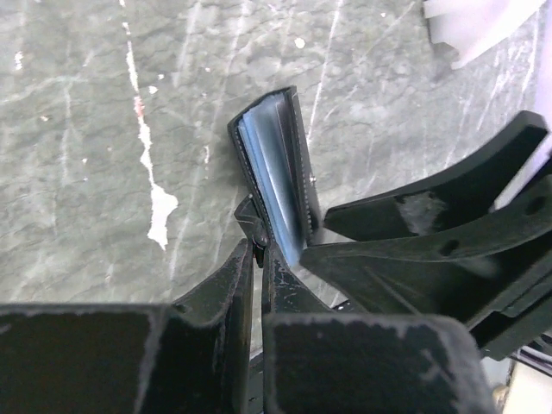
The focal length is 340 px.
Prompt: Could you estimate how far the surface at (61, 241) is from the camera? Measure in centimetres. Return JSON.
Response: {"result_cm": 17.1}

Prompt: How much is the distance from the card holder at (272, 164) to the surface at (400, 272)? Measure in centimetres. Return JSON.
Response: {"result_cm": 8.7}

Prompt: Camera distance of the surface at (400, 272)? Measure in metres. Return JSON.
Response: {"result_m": 0.158}

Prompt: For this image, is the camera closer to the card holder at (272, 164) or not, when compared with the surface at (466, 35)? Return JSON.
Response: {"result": true}

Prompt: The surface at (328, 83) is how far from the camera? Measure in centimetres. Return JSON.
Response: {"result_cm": 25.9}

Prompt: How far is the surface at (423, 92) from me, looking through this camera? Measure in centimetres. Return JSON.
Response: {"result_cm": 33.5}

